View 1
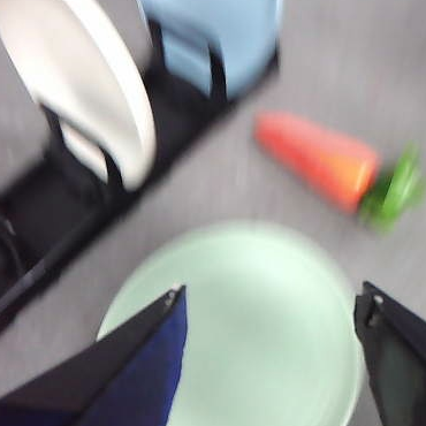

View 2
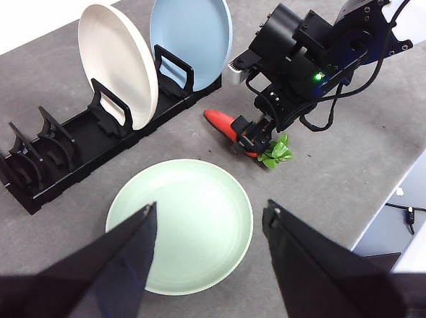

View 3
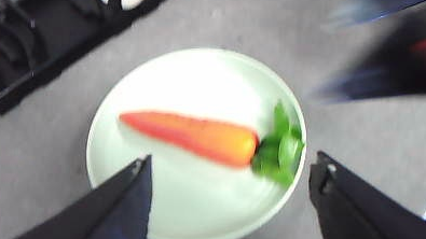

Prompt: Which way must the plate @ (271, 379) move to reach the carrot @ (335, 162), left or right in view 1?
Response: right

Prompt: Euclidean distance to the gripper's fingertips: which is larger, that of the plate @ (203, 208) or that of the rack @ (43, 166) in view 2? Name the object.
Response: rack

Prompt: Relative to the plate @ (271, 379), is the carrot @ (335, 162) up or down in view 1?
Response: up

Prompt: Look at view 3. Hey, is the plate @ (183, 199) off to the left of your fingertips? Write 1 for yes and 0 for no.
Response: 1

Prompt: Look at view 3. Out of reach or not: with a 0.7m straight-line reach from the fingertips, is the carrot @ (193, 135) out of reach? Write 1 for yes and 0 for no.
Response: 0

